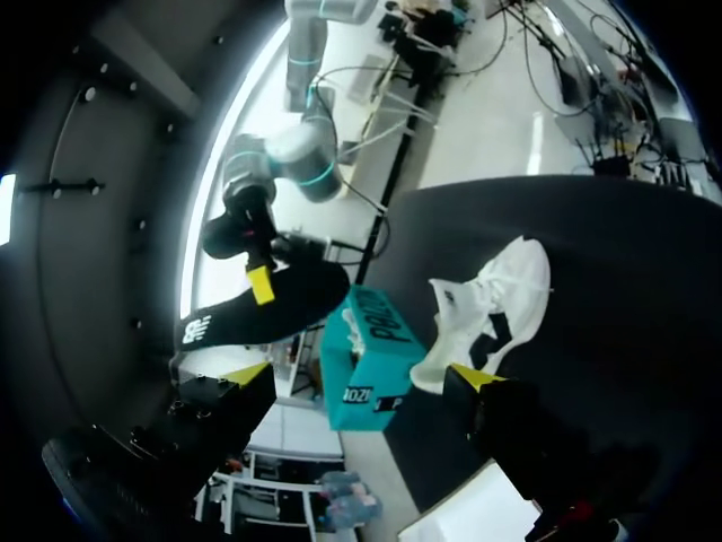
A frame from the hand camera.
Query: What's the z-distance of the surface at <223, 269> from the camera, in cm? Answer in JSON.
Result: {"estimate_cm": 300}
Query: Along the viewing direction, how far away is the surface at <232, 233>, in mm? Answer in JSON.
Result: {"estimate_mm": 290}
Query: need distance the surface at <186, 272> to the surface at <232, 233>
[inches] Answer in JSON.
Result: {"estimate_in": 118}
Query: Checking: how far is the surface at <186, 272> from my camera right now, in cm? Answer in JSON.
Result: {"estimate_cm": 245}
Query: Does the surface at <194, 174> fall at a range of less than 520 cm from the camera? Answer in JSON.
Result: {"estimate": true}
